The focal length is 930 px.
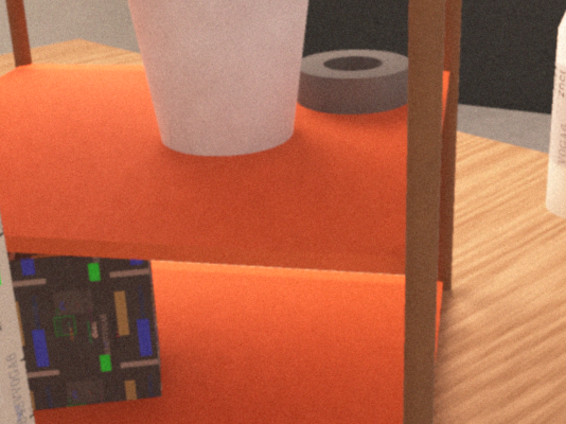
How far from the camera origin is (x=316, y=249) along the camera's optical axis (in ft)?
1.087

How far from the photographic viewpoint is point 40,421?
478 millimetres

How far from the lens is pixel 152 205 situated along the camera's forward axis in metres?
0.375

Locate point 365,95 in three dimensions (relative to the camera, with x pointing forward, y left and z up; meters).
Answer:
(0.474, -0.042, 0.059)

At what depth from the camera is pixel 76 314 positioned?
468mm

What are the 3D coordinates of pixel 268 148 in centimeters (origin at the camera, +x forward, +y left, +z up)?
(43.3, 0.7, 2.9)

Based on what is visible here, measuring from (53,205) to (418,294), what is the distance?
154 millimetres

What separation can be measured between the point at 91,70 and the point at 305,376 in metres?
0.235

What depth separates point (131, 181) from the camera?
40.0 cm

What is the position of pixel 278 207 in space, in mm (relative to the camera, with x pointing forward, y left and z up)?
(368, 2, 2)

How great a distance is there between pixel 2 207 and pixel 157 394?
6.21 inches

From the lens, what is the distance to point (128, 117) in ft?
1.603

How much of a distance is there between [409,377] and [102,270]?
7.32 inches

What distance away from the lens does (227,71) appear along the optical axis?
40.6 centimetres

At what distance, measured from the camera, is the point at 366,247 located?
0.332 meters

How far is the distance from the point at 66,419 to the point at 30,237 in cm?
16.1

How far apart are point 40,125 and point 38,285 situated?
8.4cm

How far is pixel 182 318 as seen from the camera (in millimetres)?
571
